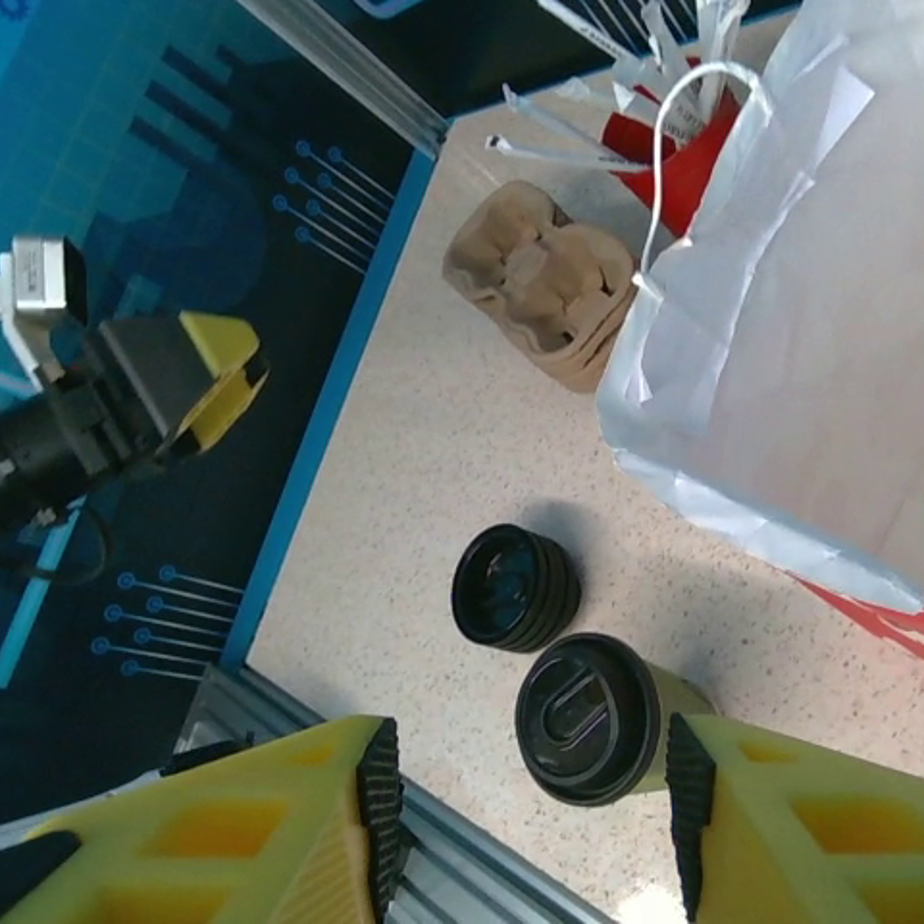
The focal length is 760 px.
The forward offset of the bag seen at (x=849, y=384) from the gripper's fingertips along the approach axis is 27.9 cm.
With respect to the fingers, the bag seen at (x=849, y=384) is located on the right.
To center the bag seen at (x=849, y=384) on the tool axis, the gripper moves 15.7 cm to the right and 5.2 cm down.
